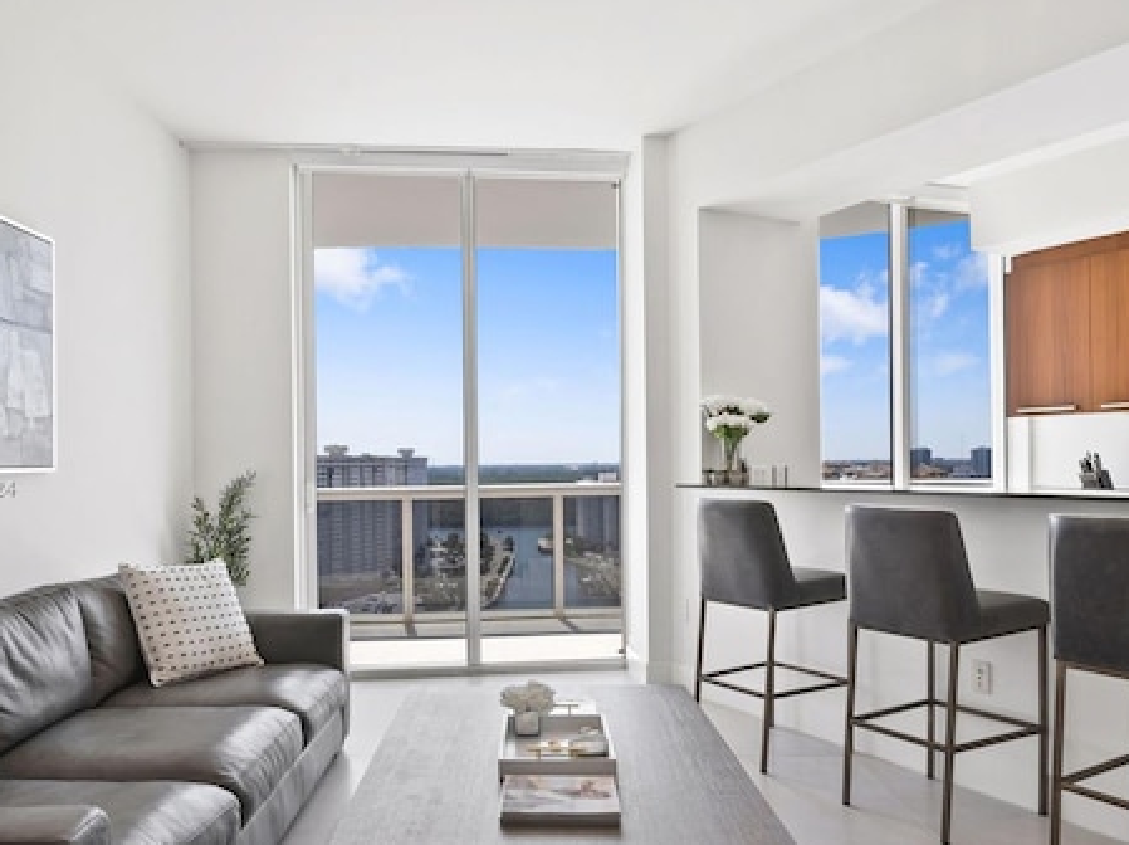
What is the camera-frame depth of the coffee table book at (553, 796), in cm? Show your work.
Edge pixels: (500, 799), (620, 799)
Real span across the line of sight ≈ 25.3 cm
Span in pixels = 620 − 500 = 120 px
Focal length ≈ 940 px
Depth = focal length × real span ÷ span in pixels = 940 × 25.3 ÷ 120 = 198.2 cm
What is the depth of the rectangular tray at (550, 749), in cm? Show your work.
Edge pixels: (498, 762), (615, 759)
Real span across the line of sight ≈ 28.6 cm
Span in pixels = √((615 − 498)² + (762 − 759)²) = 117 px
Depth = focal length × real span ÷ span in pixels = 940 × 28.6 ÷ 117 = 229.8 cm
